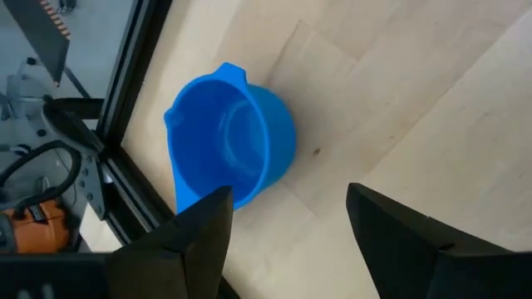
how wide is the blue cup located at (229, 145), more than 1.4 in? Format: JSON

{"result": true}

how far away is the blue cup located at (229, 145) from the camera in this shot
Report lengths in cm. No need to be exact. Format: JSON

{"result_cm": 21}

